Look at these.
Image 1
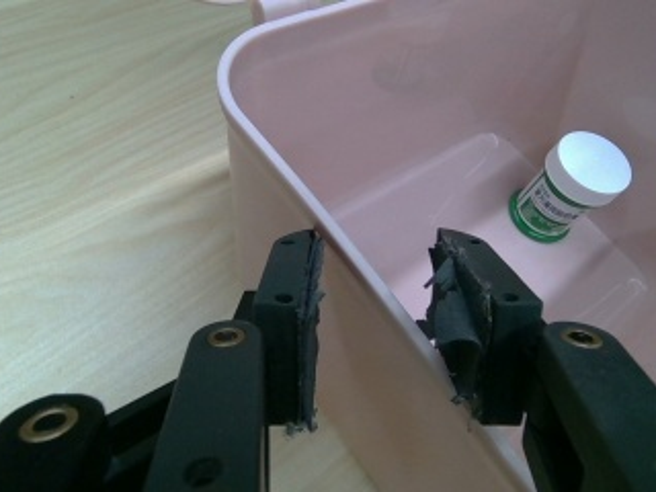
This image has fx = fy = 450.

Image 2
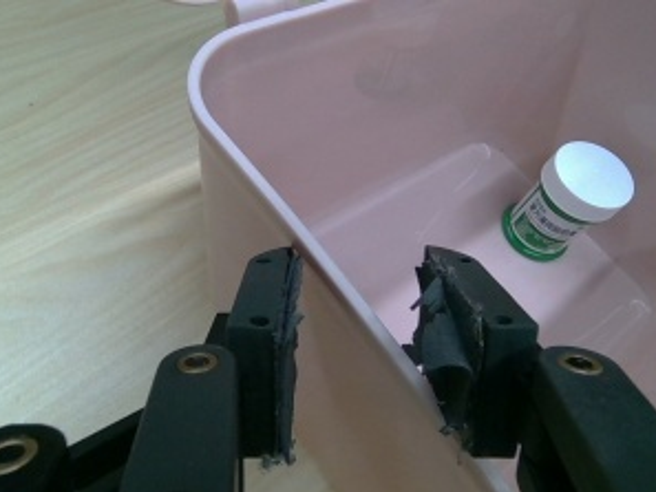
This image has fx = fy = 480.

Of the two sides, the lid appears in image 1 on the right.
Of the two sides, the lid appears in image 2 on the right.
